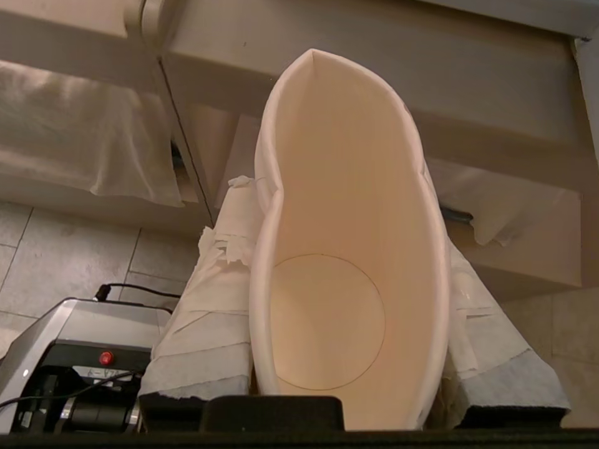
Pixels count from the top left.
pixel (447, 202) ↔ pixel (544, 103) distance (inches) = 16.3
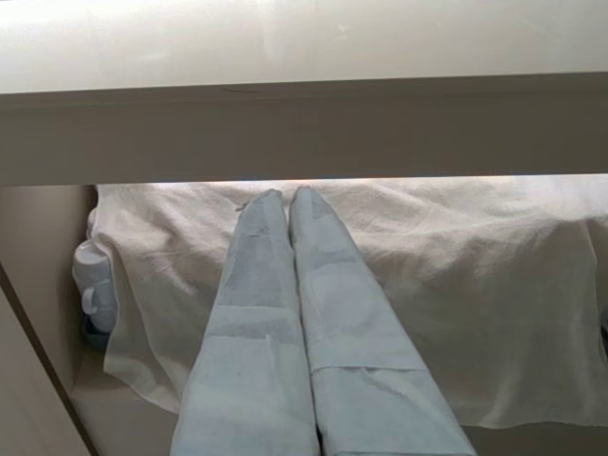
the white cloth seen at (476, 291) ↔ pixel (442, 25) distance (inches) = 14.4
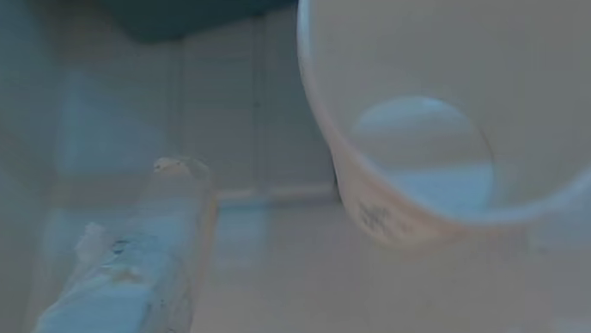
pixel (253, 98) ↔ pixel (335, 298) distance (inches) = 3.0
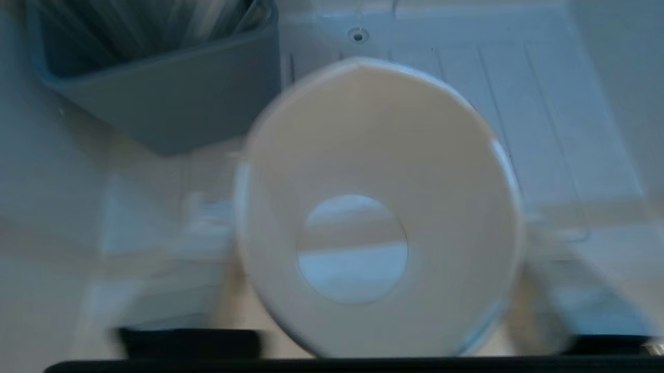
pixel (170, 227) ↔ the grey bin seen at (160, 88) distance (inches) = 2.8
